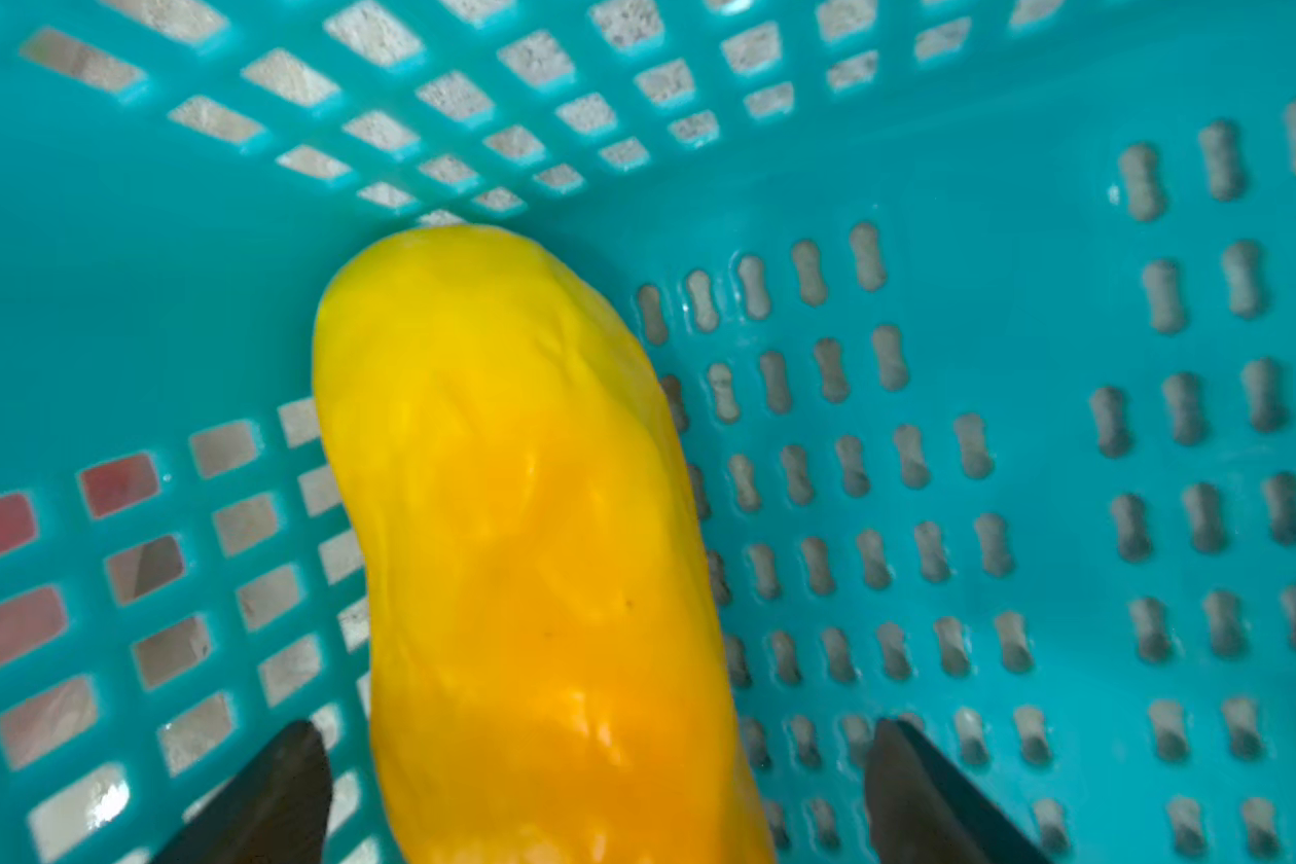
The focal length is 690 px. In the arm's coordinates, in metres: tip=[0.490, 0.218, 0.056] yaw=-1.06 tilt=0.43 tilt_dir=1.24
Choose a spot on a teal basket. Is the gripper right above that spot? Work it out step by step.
Teal basket: pixel (1058, 106)
Where the gripper would land: (612, 755)
Gap right in the picture ~ 0.055 m
Gap up in the picture ~ 0.085 m
Picture right, in the arm's axes = (cos(yaw), sin(yaw)) = (cos(-1.06), sin(-1.06)) = (0.489, -0.872)
Picture up, in the arm's axes = (-sin(yaw), cos(yaw)) = (0.872, 0.489)
Move = gap right * picture right + gap up * picture up = 0.055 * (0.489, -0.872) + 0.085 * (0.872, 0.489) = (0.101, -0.006) m
New position = tip + move = (0.490, 0.218) + (0.101, -0.006) = (0.591, 0.212) m
Distance to move = sqrt(0.101**2 + (-0.006)**2) = 0.101 m
Lined up (within 0.02 m)? 0.101 >= 0.02, so no
